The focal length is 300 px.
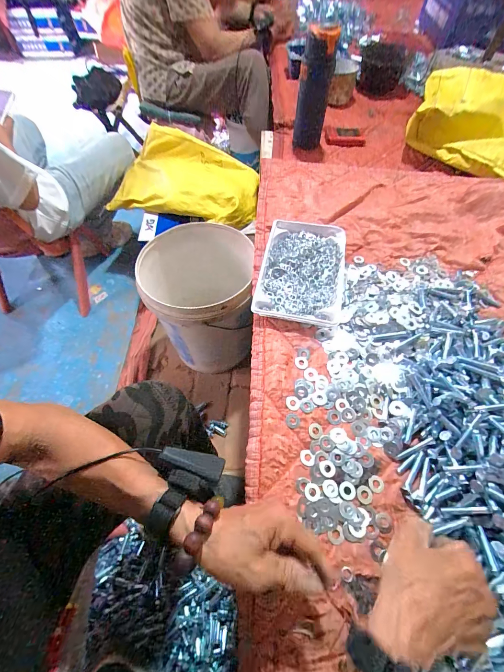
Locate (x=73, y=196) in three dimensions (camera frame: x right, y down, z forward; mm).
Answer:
(-507, -395, 846)

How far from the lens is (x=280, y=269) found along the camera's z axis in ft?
1.86

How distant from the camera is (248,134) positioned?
3.704 feet

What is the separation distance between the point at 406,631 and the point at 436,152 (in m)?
0.86

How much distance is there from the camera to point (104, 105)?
3.296 feet

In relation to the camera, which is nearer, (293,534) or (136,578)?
(293,534)

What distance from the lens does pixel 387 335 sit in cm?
48.8

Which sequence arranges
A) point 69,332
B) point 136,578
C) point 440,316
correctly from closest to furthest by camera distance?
point 440,316 → point 136,578 → point 69,332

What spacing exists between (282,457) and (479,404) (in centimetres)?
27.5

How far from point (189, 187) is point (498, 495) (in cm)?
93.3

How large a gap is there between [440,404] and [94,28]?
1.62 m

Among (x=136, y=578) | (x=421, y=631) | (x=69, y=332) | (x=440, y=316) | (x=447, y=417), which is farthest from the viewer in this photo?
(x=69, y=332)

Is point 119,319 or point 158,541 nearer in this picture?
point 158,541

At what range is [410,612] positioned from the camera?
0.25 meters

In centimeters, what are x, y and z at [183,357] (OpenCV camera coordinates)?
(-21.1, 6.7, 91.5)

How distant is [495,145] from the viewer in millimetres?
673

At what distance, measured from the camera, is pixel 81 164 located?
825 millimetres

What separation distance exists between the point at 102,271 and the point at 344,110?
0.94 m

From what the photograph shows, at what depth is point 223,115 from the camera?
3.728 feet

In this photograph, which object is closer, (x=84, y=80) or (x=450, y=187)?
(x=450, y=187)

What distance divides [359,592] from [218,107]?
1.39 m

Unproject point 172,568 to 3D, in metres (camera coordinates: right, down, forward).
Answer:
(-0.179, 0.521, 0.668)

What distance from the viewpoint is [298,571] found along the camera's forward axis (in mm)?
289
